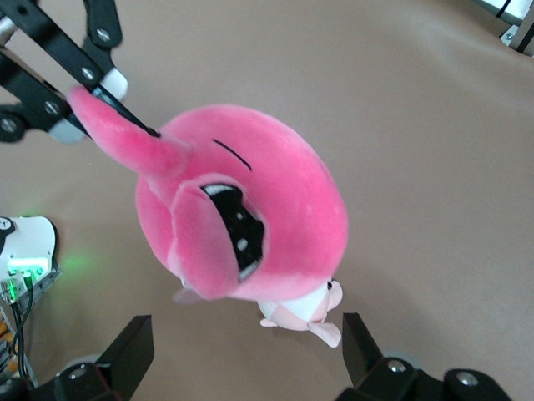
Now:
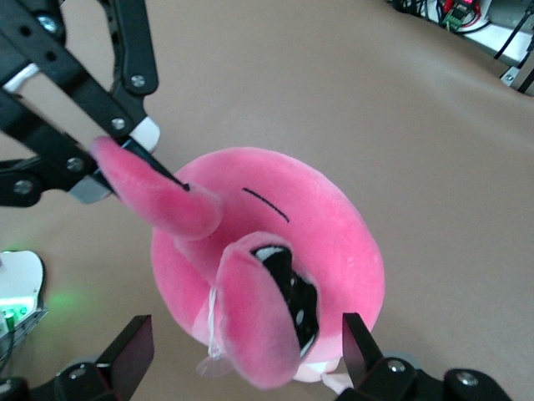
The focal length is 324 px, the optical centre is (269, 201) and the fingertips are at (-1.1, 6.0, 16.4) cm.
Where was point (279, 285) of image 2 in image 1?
[222, 215]
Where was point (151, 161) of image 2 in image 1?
[120, 109]
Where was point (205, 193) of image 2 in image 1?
[175, 141]
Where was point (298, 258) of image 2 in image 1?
[251, 199]
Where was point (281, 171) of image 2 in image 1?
[252, 126]
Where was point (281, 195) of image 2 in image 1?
[248, 146]
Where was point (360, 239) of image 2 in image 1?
[322, 191]
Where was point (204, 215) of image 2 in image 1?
[169, 157]
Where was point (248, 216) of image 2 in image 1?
[213, 163]
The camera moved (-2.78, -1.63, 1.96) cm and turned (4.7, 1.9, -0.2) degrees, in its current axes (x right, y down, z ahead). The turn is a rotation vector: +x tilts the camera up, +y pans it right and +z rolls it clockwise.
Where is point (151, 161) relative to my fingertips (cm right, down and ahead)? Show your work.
Match in image 1: (120, 109)
Lens distortion: small
Without the rotation = (120, 109) rotated by (-4.7, -1.9, 0.2) degrees = (110, 135)
Parallax in x = 110 - 151 = -41 px
Pixels from centre = 110 - 269 = -159 px
Depth = (focal length × move right - pixels from centre × move ahead) / parallax = (324 × (-2.78) - (-159) × 1.96) / (-41) = (-900.72 - (-311.64)) / (-41) = -589.08 / (-41) = 14.4 cm
Right of the camera = (x - centre x) × depth / focal length = (151 - 269) × 14.4 / 324 = -5.2 cm
Down from the camera = (y - centre y) × depth / focal length = (161 - 201) × 14.4 / 324 = -1.8 cm
Offset = (right, down, depth) - fingertips = (-5.2, -1.8, 14.4) - (-1.1, 6.0, 16.4) = (-4.1, -7.8, -2.0) cm
Between the fingers? no
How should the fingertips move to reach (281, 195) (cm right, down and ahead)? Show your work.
Match in image 1: (248, 146)
Lens distortion: small
Without the rotation = (248, 146) rotated by (-4.7, -1.9, 0.2) degrees = (238, 173)
Parallax in x = 238 - 281 = -43 px
Pixels from centre = 238 - 269 = -31 px
Depth = (focal length × move right - pixels from centre × move ahead) / parallax = (324 × (-2.78) - (-31) × 1.96) / (-43) = (-900.72 - (-60.76)) / (-43) = -839.96 / (-43) = 19.5 cm
Right of the camera = (x - centre x) × depth / focal length = (281 - 269) × 19.5 / 324 = 0.7 cm
Down from the camera = (y - centre y) × depth / focal length = (195 - 201) × 19.5 / 324 = -0.4 cm
Offset = (right, down, depth) - fingertips = (0.7, -0.4, 19.5) - (-1.1, 6.0, 16.4) = (1.8, -6.4, 3.1) cm
Between the fingers? no
